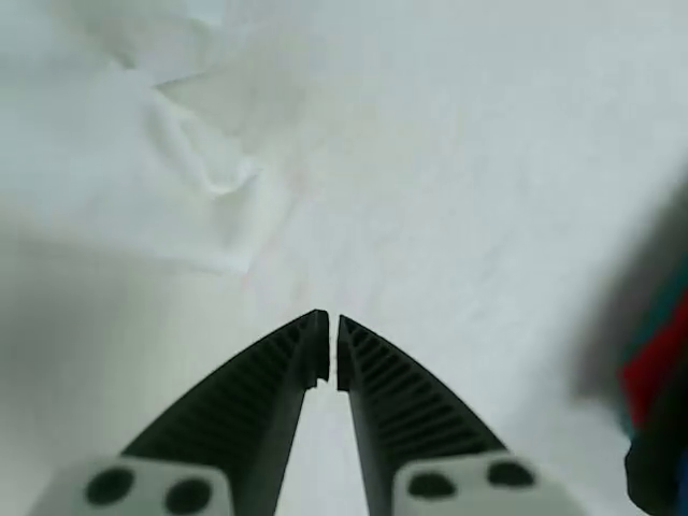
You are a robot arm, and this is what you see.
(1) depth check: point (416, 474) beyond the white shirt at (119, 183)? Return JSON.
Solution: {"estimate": false}
